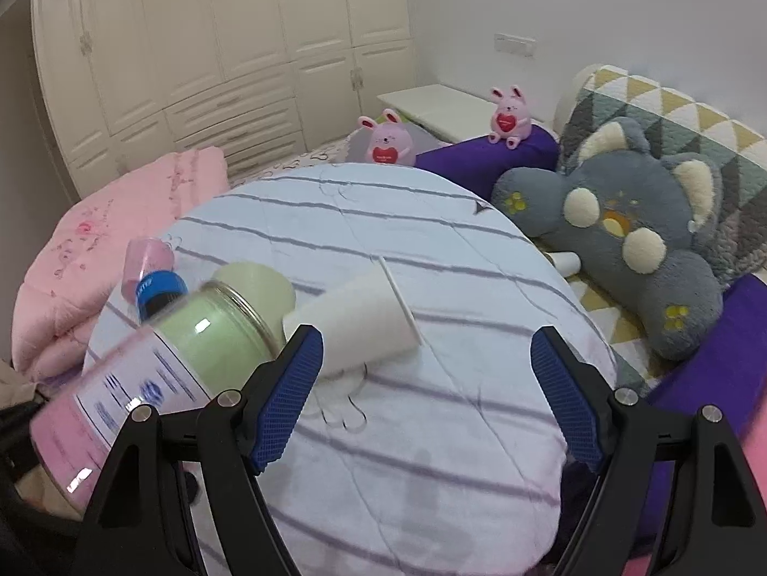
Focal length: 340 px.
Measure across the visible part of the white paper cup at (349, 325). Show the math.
Actual span: about 6.2 cm
Edge pixels: (330, 289), (370, 365)
Span in pixels = sqrt((370 - 330)^2 + (365 - 289)^2) = 86 px
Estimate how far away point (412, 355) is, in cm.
25.1
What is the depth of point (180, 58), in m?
1.25
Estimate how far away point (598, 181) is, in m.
0.68
